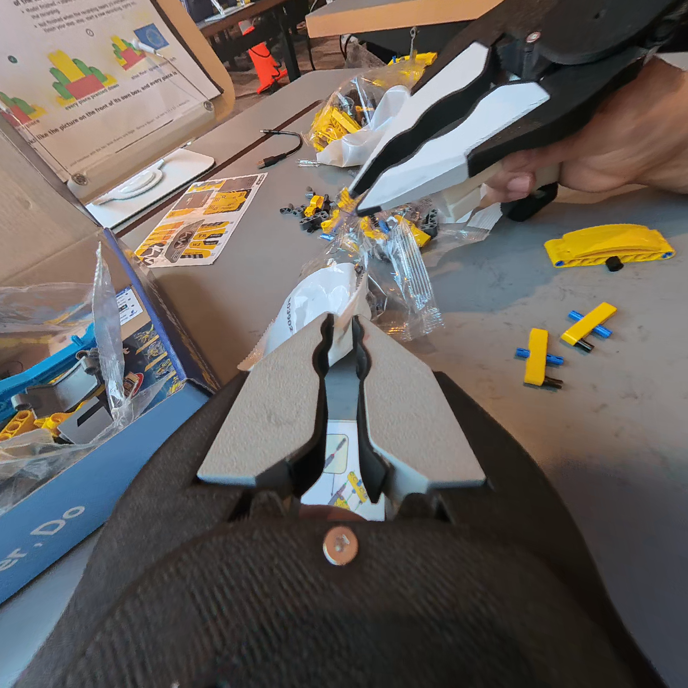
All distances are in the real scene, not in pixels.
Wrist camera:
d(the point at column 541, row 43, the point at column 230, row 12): 1.968 m
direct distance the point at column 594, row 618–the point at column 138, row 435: 0.180 m
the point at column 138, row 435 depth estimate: 0.150 m
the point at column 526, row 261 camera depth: 0.224 m
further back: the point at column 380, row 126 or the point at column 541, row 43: The point at column 380, row 126
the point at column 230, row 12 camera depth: 1.355 m
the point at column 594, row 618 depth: 0.045 m
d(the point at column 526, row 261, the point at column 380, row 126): 0.252 m
